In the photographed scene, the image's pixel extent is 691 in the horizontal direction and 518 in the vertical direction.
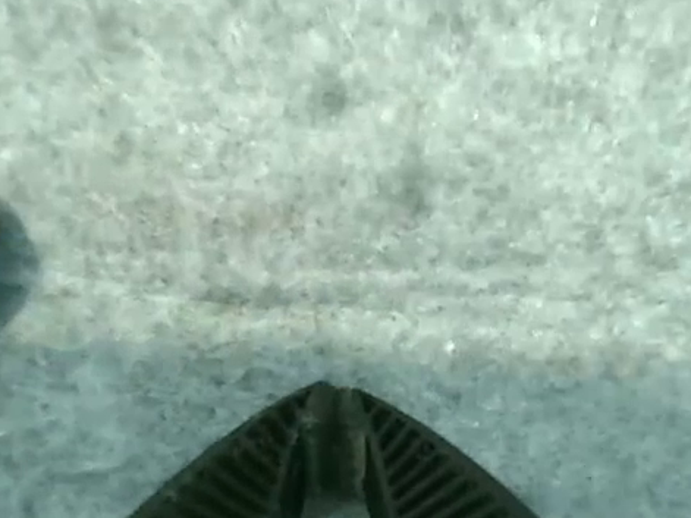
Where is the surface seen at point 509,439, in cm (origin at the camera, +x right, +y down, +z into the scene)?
(2.9, 3.2, 11.6)

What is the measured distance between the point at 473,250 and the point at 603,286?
2.4cm

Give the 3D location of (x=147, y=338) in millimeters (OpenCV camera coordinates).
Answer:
(-35, 14, 119)

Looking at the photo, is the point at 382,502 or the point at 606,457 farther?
the point at 606,457

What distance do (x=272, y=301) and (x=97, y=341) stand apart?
1.24 inches

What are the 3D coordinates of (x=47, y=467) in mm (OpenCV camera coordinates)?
(-53, 37, 122)

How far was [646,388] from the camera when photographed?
0.114 metres

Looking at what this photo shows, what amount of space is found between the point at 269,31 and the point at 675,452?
0.335 ft

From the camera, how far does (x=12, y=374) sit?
0.121m

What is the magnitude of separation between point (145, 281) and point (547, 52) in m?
0.079

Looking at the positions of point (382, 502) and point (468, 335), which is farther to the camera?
point (468, 335)

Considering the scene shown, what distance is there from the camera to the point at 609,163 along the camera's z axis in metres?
0.111

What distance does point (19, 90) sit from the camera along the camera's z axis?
117mm

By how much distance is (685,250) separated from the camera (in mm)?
112

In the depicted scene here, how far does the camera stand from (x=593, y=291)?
113 mm

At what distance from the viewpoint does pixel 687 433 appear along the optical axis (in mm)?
114

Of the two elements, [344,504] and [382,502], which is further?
[344,504]

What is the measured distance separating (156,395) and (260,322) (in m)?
0.023

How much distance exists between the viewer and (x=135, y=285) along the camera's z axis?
4.68 inches

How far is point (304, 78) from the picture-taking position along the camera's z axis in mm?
113

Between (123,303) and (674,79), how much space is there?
10.2 cm
